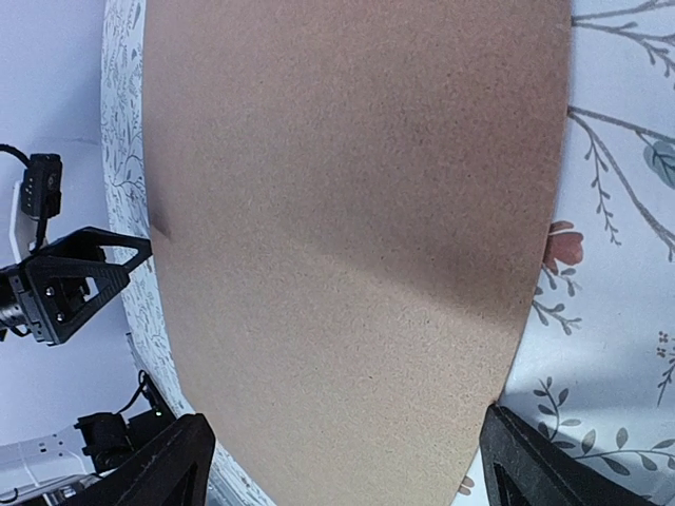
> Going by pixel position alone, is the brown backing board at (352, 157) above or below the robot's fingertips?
In the image, the brown backing board at (352, 157) is above the robot's fingertips.
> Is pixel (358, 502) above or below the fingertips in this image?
In the image, pixel (358, 502) is below the fingertips.
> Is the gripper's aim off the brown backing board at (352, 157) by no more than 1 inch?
no
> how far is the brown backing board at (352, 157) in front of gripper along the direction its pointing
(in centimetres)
Close to 5.0 centimetres.
